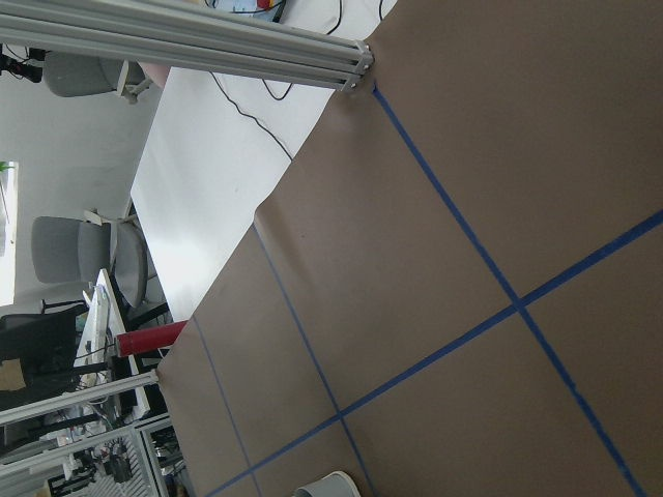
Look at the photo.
Tell me whether the spot at (612,426) is closer to the camera than the spot at (425,240). (Y/N)
Y
Would you say the spot at (162,128) lies more than 290 cm from where the camera is? (Y/N)
N
Give the depth of the spot at (149,48) relative to the camera. [cm] Just the number.
48.4
Tell me: the spot at (295,462) or the spot at (624,462), which is nearer the camera?
spot at (624,462)
